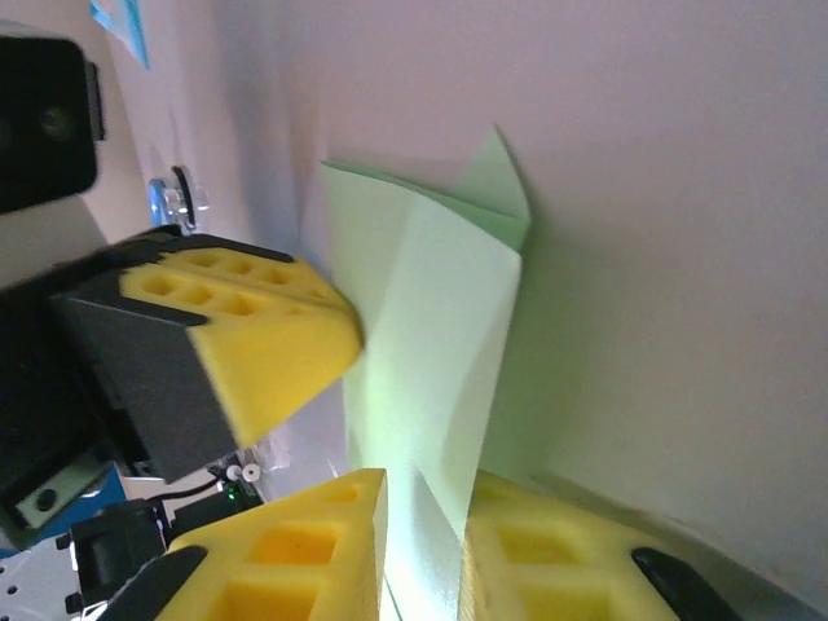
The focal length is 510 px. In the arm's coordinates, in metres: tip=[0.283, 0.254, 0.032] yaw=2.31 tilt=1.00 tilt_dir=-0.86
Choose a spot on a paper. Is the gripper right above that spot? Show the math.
Paper: pixel (423, 259)
Where the gripper would land: (499, 453)
Error right in the image ~ -0.019 m
Error up in the image ~ 0.037 m
Image right, in the arm's axes = (cos(yaw), sin(yaw)) = (cos(2.31), sin(2.31)) = (-0.674, 0.739)
Image up, in the arm's axes = (-sin(yaw), cos(yaw)) = (-0.739, -0.674)
Move = error right * image right + error up * image up = -0.019 * (-0.674, 0.739) + 0.037 * (-0.739, -0.674) = (-0.015, -0.039) m
Target = tip + move = (0.283, 0.254) + (-0.015, -0.039) = (0.268, 0.215) m
Distance to move = sqrt((-0.015)**2 + (-0.039)**2) = 0.042 m
Lined up (within 0.02 m)? 0.042 >= 0.02, so no
